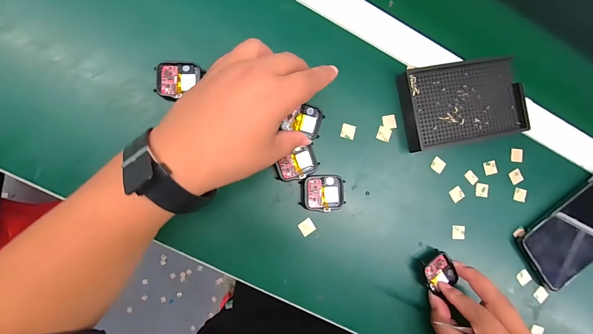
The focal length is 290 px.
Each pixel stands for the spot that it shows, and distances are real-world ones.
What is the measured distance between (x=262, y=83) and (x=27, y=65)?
0.831 feet

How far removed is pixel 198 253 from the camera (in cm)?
30.2

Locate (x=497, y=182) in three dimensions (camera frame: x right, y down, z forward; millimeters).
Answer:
(241, 18, 347)

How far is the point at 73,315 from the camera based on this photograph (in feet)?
0.697

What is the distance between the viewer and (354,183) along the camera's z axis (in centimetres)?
32.5

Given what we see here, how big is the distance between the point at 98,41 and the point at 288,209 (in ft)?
0.879

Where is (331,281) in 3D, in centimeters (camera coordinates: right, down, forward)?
(3.8, 12.4, 31.7)

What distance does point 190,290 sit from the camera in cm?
99.4

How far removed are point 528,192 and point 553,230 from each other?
0.051 m

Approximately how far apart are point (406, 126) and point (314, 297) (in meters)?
0.217

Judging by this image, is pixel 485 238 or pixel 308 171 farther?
pixel 485 238

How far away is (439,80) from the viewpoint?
0.326m

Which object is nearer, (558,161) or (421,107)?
(421,107)

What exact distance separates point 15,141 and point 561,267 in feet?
1.989

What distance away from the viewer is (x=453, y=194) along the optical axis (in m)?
0.341

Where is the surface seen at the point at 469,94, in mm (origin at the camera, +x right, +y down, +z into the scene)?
(198, -83, 330)

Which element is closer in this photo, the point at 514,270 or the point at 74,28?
the point at 74,28

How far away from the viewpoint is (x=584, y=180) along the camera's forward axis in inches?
14.08

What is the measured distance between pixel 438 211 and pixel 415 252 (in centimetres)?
5.5

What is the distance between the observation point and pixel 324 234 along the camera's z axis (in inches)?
12.50

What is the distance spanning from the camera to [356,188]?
32.6 centimetres
